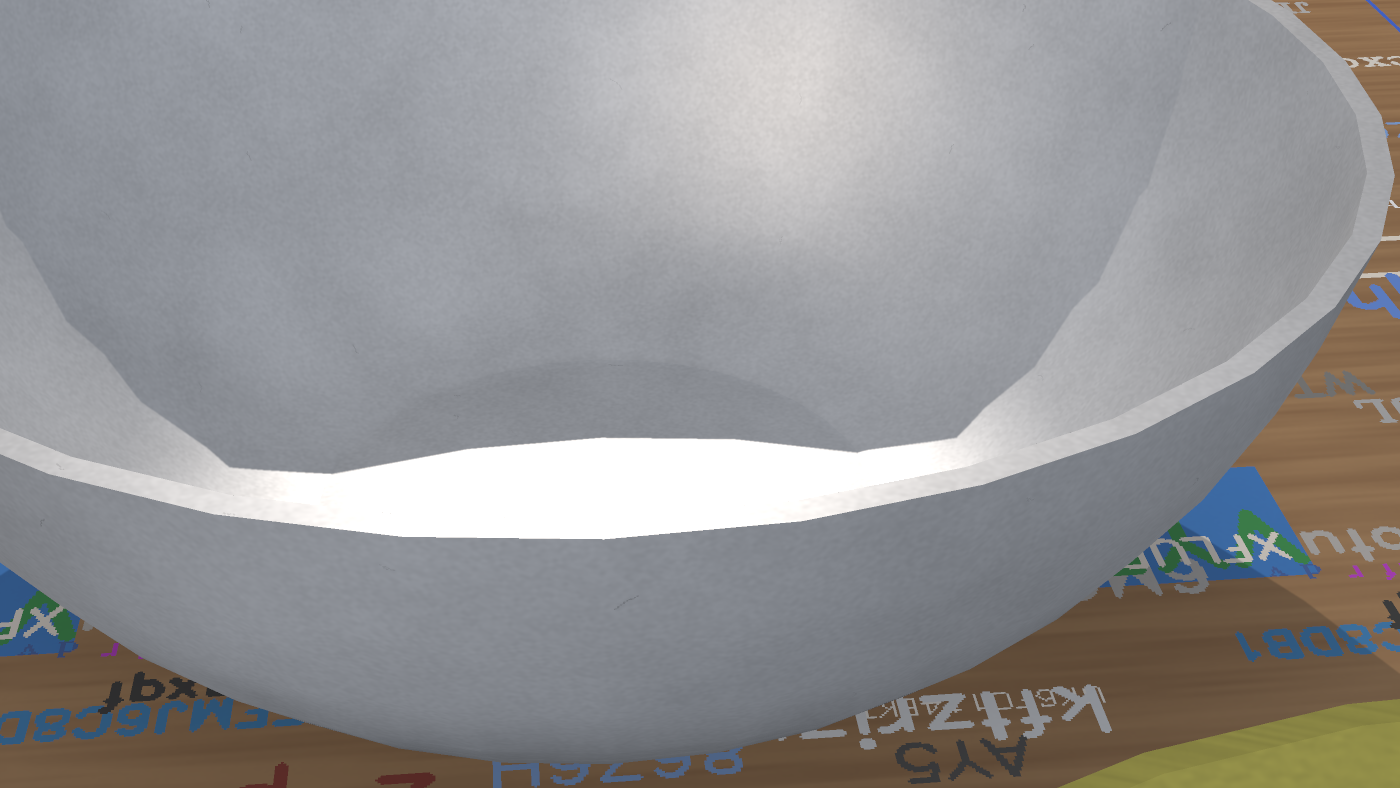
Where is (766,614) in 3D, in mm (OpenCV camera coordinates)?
(6, 20, 178)

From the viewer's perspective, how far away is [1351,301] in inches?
13.39

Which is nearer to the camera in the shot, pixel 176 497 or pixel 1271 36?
pixel 176 497

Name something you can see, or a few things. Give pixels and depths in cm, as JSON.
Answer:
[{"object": "bowl", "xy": [642, 338], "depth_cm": 31.9}]

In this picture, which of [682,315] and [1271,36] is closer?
[1271,36]

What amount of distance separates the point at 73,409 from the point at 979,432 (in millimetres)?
126

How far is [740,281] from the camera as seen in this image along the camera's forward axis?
1.062 feet

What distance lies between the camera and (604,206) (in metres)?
0.331

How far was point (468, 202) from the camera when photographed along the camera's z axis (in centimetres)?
32.8

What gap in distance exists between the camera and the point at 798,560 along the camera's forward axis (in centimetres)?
17.3

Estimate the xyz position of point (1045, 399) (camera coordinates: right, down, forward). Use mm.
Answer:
(49, 1, 283)

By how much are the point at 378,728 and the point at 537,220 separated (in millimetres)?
142

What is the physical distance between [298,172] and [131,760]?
0.109 m

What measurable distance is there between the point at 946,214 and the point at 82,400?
0.133m

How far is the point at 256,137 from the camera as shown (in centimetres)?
31.4

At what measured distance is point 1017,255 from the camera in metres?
0.302

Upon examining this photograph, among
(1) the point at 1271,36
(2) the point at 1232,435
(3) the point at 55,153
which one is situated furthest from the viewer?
(3) the point at 55,153

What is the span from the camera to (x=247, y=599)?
0.178 metres
